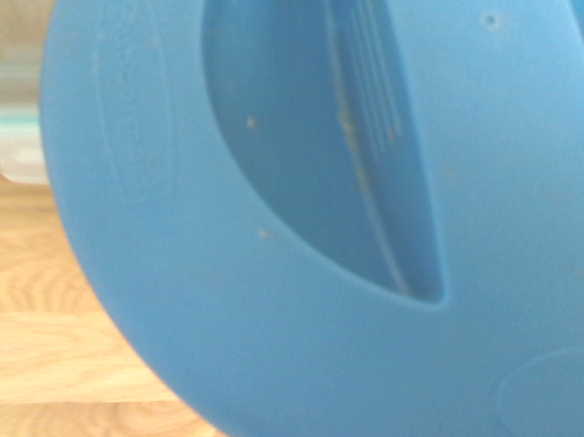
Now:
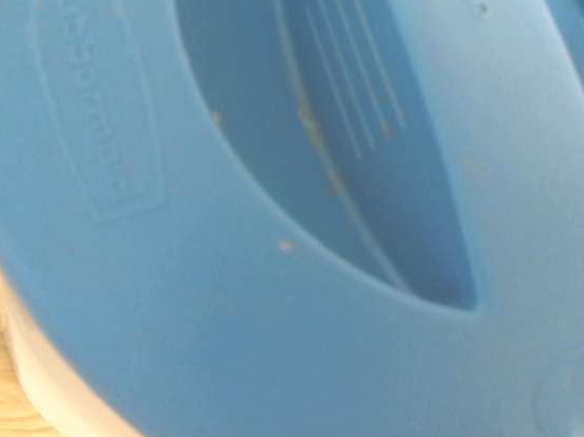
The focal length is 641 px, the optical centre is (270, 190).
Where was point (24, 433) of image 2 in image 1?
out of view
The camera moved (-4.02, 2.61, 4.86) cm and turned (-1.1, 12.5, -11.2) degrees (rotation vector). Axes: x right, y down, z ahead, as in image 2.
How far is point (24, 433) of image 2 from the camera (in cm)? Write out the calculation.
Match in image 1: out of view, so can't triangulate
Depth ~ 28.7 cm
